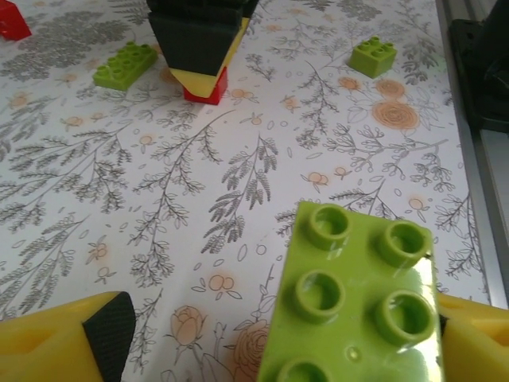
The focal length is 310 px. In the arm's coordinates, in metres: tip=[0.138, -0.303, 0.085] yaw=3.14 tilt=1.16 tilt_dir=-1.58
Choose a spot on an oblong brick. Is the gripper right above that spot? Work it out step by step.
Oblong brick: pixel (354, 311)
Going straight down, the gripper lands at: (261, 360)
Offset right in the image ≈ 0.017 m
Offset up in the image ≈ -0.014 m (as if seen from straight overhead; perspective puts the point's pixel above the landing spot)
Image right, in the arm's axes = (cos(yaw), sin(yaw)) = (cos(3.14), sin(3.14)) = (-1.000, 0.002)
Image up, in the arm's axes = (-sin(yaw), cos(yaw)) = (-0.002, -1.000)
Move = offset right × image right + offset up × image up = 0.017 × (-1.000, 0.002) + (-0.014) × (-0.002, -1.000) = (-0.017, 0.014) m
Goal = tip + move = (0.138, -0.303) + (-0.017, 0.014) = (0.121, -0.289) m
Distance to move = √((-0.017)² + 0.014²) = 0.022 m
Lined up (within 0.02 m)? 0.022 ≥ 0.02, so no
